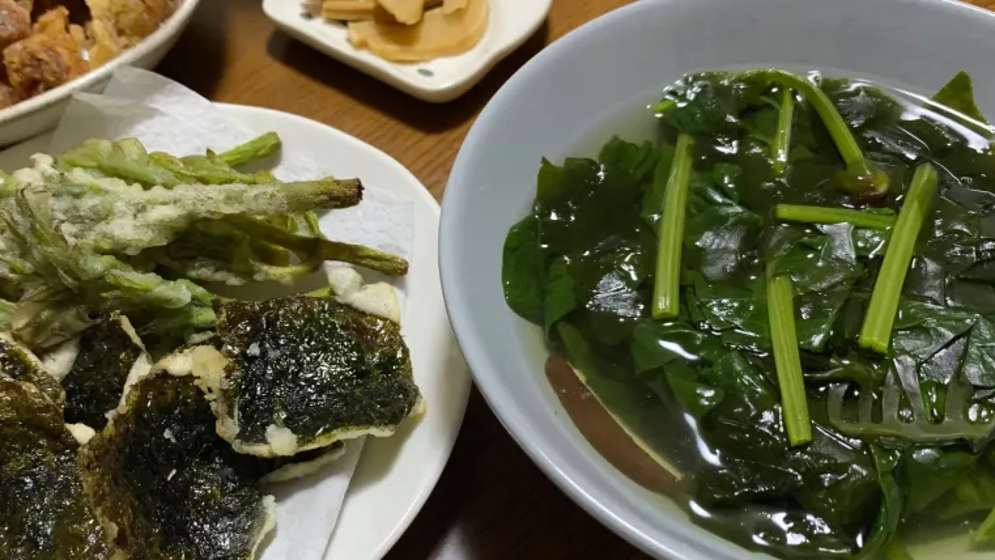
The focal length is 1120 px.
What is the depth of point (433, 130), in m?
0.394
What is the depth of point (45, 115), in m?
0.358
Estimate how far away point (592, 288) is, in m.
0.296
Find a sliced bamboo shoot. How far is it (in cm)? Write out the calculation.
Location: (425, 34)
Edge pixels: (353, 45), (489, 21)
Size in pixels = √((489 - 353)² + (45 - 21)²) = 138 px
Actual size ≈ 5.0 cm
Distance from the camera = focal length · actual size / size in pixels = 1120 · 5.0 / 138 = 40.6 cm
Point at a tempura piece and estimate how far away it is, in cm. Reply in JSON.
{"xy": [179, 493], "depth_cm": 27.8}
